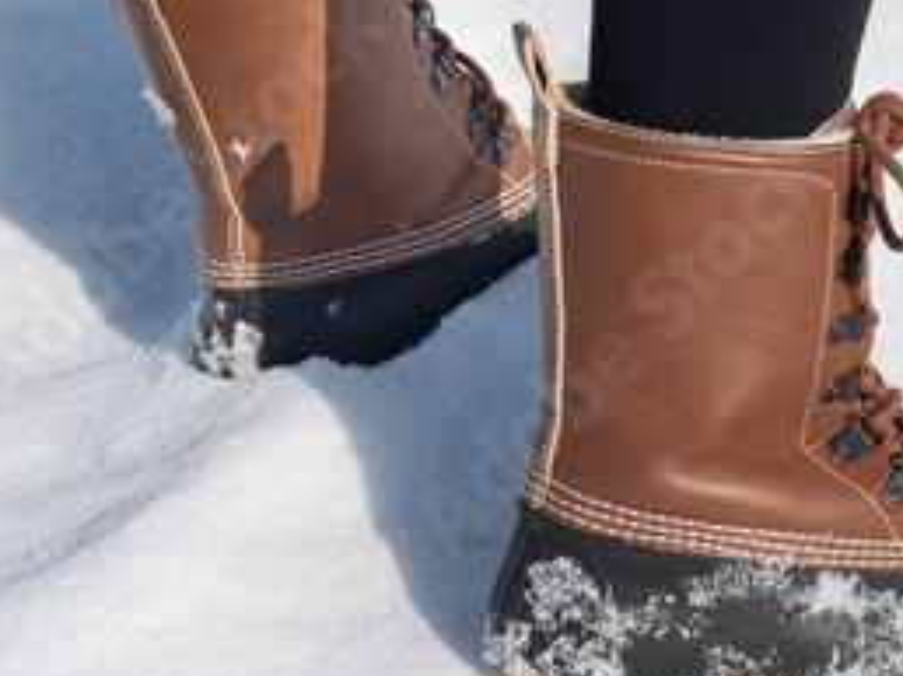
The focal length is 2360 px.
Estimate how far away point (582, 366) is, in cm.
89.7
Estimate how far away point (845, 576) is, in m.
0.915
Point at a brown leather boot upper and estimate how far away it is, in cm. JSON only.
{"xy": [740, 345], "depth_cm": 88.3}
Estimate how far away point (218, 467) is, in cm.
104.8
